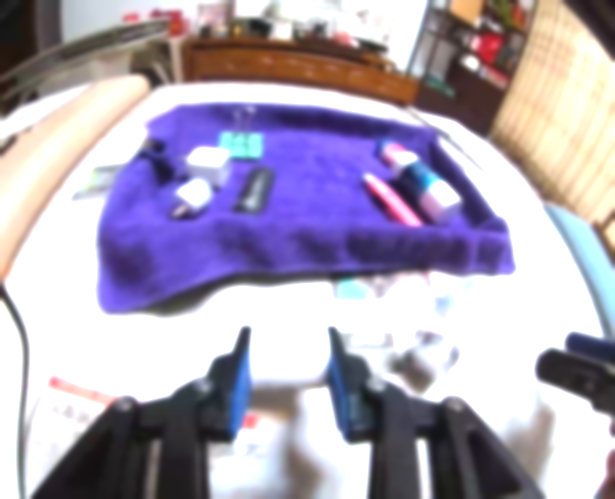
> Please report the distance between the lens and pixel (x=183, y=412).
0.057 meters
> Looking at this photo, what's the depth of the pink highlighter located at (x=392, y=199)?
0.222 meters
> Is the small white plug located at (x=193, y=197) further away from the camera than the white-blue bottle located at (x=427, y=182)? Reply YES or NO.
NO
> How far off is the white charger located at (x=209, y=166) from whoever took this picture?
0.190 meters
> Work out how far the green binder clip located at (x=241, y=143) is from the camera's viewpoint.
0.236 meters
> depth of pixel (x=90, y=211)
0.174 meters
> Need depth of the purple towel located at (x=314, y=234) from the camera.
0.153 meters
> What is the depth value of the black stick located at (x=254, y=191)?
0.195 meters
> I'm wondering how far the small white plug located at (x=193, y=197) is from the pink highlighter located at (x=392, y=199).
0.161 meters
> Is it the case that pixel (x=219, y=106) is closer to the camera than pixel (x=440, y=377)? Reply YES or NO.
NO
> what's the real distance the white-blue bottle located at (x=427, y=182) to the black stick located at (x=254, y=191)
0.153 meters
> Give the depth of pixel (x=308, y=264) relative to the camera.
0.162 meters
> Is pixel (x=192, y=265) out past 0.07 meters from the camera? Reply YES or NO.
YES
